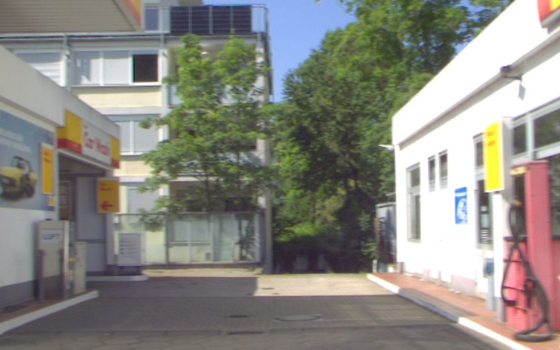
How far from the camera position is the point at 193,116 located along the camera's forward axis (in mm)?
27802

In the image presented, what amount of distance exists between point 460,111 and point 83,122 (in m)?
8.47

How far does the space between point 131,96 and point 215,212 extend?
6.83m

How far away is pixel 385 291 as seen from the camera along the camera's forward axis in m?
14.8

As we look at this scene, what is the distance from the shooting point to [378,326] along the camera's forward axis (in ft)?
31.1

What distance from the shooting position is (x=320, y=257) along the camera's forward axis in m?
37.3

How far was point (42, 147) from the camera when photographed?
1289cm

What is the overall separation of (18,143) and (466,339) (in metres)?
8.44

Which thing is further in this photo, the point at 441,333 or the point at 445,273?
the point at 445,273

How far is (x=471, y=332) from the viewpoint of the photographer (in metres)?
8.48

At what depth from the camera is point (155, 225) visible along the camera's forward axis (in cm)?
2465

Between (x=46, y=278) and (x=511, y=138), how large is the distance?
889 centimetres

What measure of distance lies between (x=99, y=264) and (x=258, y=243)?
6888 millimetres

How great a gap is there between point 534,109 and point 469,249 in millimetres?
3703

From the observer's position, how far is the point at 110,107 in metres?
27.2

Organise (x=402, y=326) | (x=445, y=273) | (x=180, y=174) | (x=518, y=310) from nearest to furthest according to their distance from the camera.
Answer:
(x=518, y=310), (x=402, y=326), (x=445, y=273), (x=180, y=174)

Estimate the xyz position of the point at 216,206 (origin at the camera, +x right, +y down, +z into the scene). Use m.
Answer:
(-2.48, 1.20, 24.99)

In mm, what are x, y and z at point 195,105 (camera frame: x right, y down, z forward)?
(-3051, -2398, 23522)

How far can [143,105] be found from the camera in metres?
27.2

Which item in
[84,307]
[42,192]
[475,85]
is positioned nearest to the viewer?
[475,85]

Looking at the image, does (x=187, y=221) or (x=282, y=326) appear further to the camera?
(x=187, y=221)

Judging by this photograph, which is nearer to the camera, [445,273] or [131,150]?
[445,273]

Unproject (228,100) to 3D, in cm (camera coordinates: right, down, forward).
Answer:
(-215, -296, 2720)
